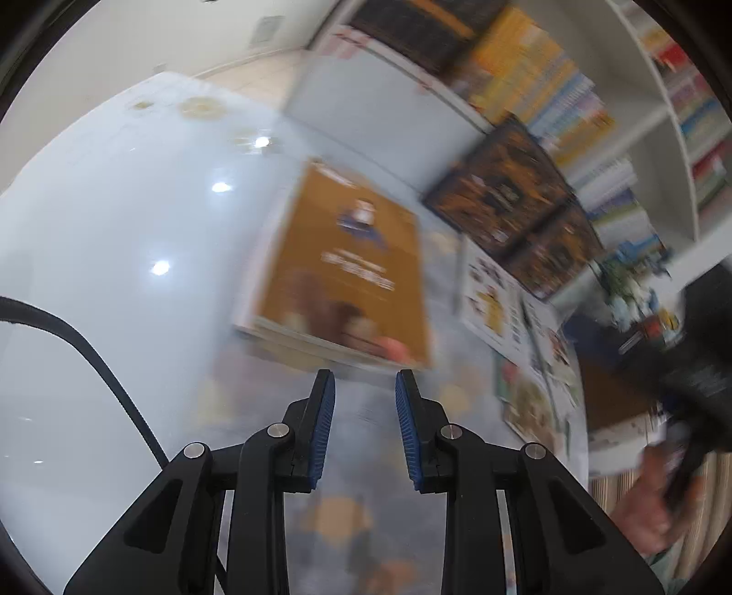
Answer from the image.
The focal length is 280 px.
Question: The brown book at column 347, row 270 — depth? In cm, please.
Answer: about 25 centimetres

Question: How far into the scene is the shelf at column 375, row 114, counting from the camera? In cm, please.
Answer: about 38 centimetres

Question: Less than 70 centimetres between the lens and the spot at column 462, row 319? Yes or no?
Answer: yes

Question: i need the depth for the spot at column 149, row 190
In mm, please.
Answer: about 206 millimetres

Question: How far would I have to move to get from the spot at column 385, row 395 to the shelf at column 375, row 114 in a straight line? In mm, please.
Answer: about 410 millimetres

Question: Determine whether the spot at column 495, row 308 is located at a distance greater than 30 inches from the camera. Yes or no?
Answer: no

